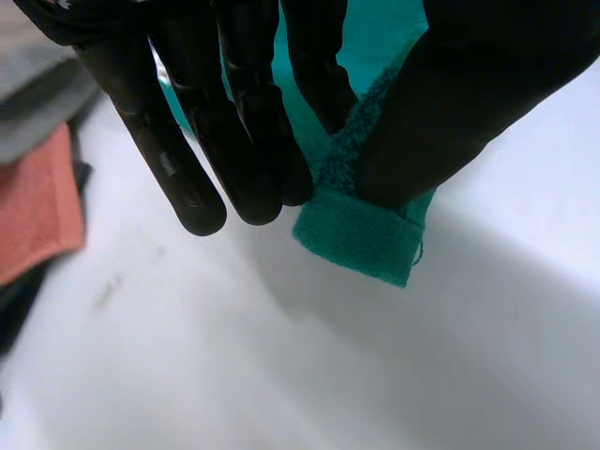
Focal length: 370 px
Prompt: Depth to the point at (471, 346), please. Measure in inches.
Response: It's roughly 6in from the lens.

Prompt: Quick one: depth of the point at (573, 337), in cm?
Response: Looks like 15cm.

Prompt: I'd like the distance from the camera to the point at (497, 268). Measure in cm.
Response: It's 16cm away.

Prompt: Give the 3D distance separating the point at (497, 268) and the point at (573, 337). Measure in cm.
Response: 4cm or so.

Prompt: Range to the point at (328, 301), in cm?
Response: The point at (328, 301) sits about 18cm away.

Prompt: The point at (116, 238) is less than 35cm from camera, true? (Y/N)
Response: Y

